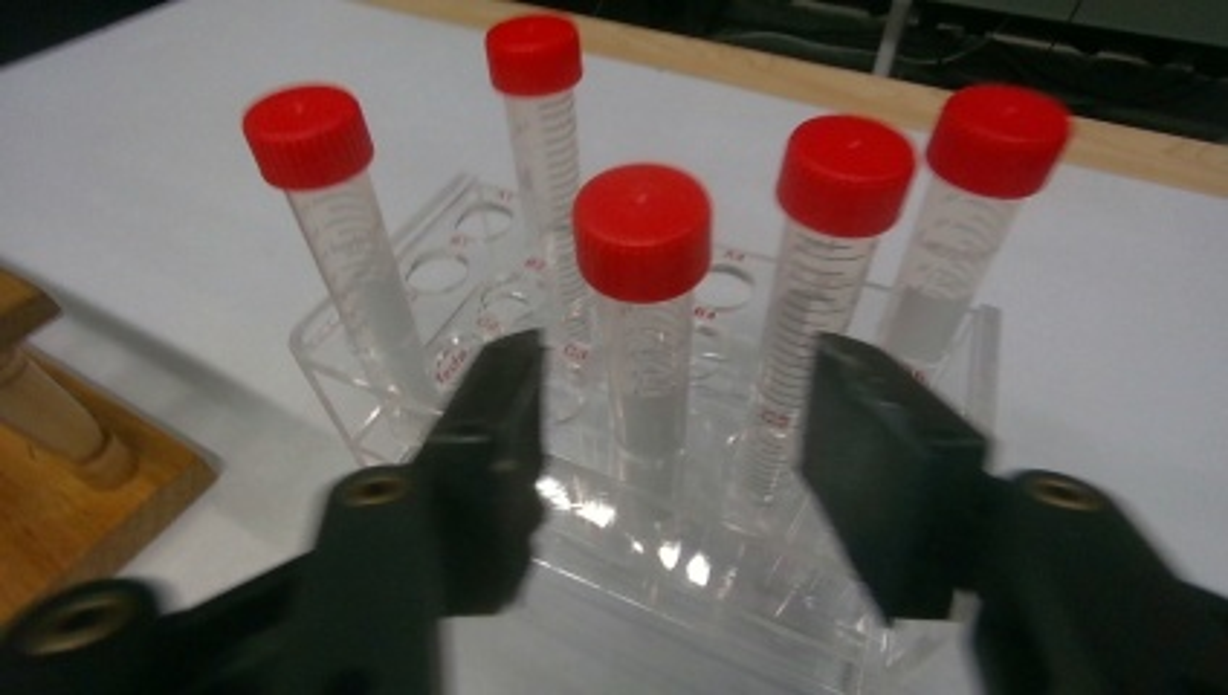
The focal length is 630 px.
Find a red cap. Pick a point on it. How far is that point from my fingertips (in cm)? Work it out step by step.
Where the fingertips would meet: pixel (663, 383), depth ≈ 11.2 cm
Red cap: pixel (641, 204), depth ≈ 9.1 cm
Forward = object depth - fingertip depth = 9.1 - 11.2 = -2.1 cm
Right of the fingertips ≈ -0.5 cm
Down from the fingertips ≈ -2.7 cm
Distance = √(forward² + right² + down²) = √((-2.1)² + (-0.5)² + (-2.7)²) = 3.5 cm
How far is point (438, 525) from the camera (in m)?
0.069
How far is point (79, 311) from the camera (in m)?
0.264
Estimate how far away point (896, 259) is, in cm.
27.3
